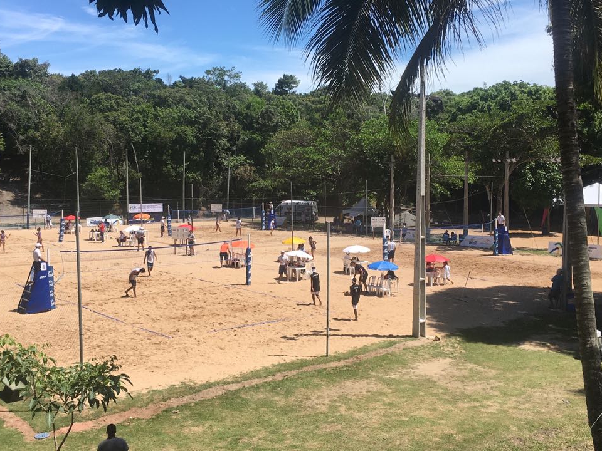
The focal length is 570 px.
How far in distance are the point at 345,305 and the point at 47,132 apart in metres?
55.5

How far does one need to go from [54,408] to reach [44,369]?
551 mm

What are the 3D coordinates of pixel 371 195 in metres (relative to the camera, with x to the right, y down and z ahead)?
(6.13, -2.59, 49.45)

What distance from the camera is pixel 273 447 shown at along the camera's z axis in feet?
27.7

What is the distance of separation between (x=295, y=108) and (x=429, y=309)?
57093mm

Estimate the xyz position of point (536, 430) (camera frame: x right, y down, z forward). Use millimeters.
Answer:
(3713, 3230, 9005)

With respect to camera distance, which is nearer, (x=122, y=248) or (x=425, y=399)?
(x=425, y=399)

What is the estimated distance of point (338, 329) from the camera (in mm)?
16363

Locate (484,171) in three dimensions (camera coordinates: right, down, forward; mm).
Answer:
(13841, -4097, 43034)

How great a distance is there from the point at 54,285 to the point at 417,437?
59.9ft

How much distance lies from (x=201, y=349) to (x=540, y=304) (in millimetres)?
12250

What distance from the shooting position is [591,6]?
7073 millimetres

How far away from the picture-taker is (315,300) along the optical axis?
20.2 meters

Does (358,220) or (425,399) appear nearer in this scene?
(425,399)

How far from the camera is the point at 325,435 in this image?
8906 mm

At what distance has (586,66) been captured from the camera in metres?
7.99

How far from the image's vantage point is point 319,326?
16.7 metres

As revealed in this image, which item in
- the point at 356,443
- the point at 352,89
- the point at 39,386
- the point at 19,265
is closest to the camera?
the point at 39,386

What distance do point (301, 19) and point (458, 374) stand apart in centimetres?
862

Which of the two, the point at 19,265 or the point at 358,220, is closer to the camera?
the point at 19,265

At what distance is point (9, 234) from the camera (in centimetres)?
4198

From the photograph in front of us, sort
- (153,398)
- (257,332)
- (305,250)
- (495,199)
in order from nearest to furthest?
(153,398), (257,332), (305,250), (495,199)

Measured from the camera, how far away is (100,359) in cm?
1297
